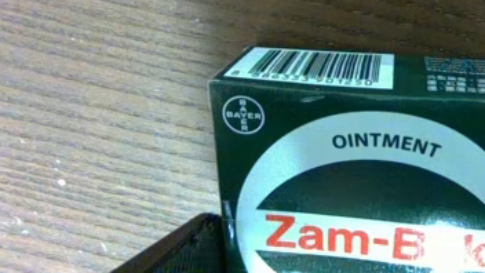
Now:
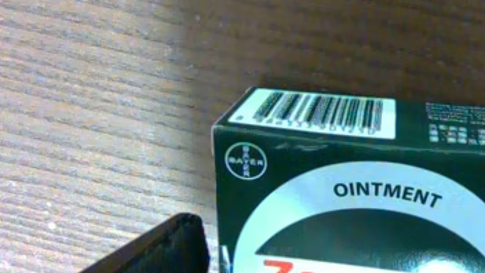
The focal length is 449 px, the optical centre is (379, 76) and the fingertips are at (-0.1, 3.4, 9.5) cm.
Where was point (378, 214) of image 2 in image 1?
[377, 165]
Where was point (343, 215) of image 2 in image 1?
[343, 167]
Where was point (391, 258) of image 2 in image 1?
[393, 209]
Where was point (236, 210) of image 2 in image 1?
[236, 165]
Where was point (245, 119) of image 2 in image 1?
[242, 73]
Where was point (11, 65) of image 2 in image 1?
[16, 20]
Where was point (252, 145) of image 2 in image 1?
[249, 98]
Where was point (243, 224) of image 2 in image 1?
[243, 179]
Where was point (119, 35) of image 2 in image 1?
out of view
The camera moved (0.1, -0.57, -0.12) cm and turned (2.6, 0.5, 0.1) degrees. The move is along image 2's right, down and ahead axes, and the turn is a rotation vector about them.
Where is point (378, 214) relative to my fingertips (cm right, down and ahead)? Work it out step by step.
Match in image 1: (377, 165)
Lens distortion: small
Without the rotation = (377, 165) rotated by (-2.6, -0.5, -0.1) degrees = (373, 186)
Disparity in y = 186 − 214 = -28 px
Pixels from centre = 186 − 76 = 110 px
Depth = (focal length × move down − pixels from centre × move ahead) / disparity = (449 × (-0.57) − 110 × (-0.12)) / (-28) = (-255.93 − (-13.2)) / (-28) = -242.73 / (-28) = 8.7 cm
Right of the camera = (x − centre x) × depth / focal length = (378 − 379) × 8.7 / 449 = 0.0 cm
Down from the camera = (y − centre y) × depth / focal length = (214 − 76) × 8.7 / 449 = 2.7 cm
Offset = (right, down, depth) − fingertips = (0.0, 2.7, 8.7) − (-0.1, 3.4, 9.5) = (0.1, -0.7, -0.8) cm
Between the fingers? yes
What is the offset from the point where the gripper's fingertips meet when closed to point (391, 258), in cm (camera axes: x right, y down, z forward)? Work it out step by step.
Match in image 1: (393, 209)
Lens distortion: small
Without the rotation = (393, 209) rotated by (-2.6, -0.5, -0.1) degrees = (390, 231)
Disparity in y = 231 − 258 = -27 px
Pixels from centre = 231 − 76 = 155 px
Depth = (focal length × move down − pixels from centre × move ahead) / disparity = (449 × (-0.57) − 155 × (-0.12)) / (-27) = (-255.93 − (-18.6)) / (-27) = -237.33 / (-27) = 8.8 cm
Right of the camera = (x − centre x) × depth / focal length = (391 − 379) × 8.8 / 449 = 0.2 cm
Down from the camera = (y − centre y) × depth / focal length = (258 − 76) × 8.8 / 449 = 3.6 cm
Offset = (right, down, depth) − fingertips = (0.2, 3.6, 8.8) − (-0.1, 3.4, 9.5) = (0.3, 0.2, -0.7) cm
Between the fingers? yes
